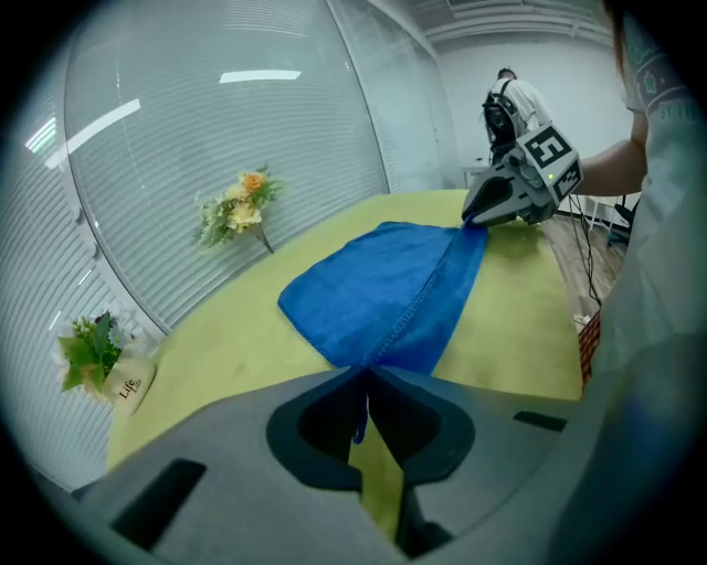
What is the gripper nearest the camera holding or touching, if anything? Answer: It is pinching the edge of a blue cloth.
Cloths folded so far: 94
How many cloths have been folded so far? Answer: So far, 94 cloths have been folded.
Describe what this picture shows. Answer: Two grippers hold a blue cloth over a table with a yellow-green cover, with flowers beside a glass partition and a person in the background.
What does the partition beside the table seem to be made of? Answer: It seems to be made of glass, with blinds behind it.
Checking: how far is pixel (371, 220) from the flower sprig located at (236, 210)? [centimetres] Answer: 33.8
